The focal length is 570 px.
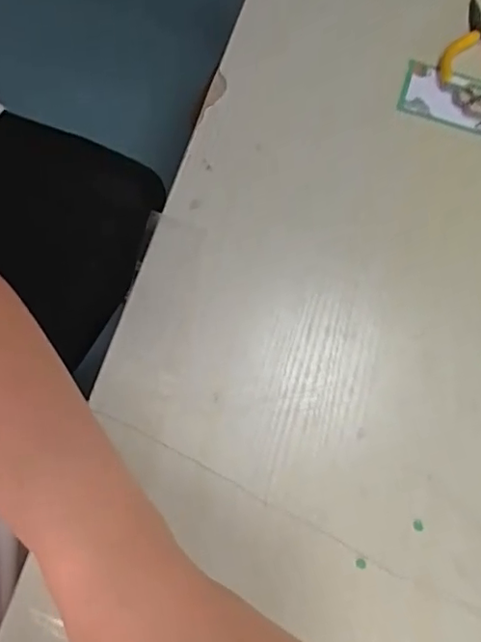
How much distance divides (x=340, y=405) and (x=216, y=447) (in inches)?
3.24

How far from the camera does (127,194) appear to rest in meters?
0.743

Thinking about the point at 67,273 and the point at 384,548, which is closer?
the point at 384,548

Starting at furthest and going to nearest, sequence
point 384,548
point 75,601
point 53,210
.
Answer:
point 53,210, point 384,548, point 75,601

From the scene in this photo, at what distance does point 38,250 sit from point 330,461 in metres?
0.558

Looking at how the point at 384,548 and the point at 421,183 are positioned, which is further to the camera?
the point at 421,183

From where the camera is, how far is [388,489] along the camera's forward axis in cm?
33.6

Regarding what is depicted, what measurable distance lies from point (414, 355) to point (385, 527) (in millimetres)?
114

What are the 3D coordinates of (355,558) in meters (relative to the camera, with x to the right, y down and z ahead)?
(0.061, 0.129, 0.310)

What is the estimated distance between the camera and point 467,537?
0.330 metres

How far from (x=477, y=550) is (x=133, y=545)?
0.239m

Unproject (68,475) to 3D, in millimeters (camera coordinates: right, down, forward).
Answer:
(-59, 54, 188)

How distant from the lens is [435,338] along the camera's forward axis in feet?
1.281

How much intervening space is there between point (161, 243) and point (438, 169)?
227 mm

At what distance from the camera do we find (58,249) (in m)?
0.757

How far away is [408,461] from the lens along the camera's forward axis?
347 millimetres

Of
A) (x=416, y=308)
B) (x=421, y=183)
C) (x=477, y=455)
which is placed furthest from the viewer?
(x=421, y=183)

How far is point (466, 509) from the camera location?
33.9 centimetres

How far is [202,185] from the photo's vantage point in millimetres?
417

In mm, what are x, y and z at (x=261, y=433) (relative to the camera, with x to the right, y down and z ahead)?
(11, 66, 334)

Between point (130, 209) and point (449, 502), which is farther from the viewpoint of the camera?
point (130, 209)

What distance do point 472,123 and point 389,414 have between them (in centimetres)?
27.1

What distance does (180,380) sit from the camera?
340mm
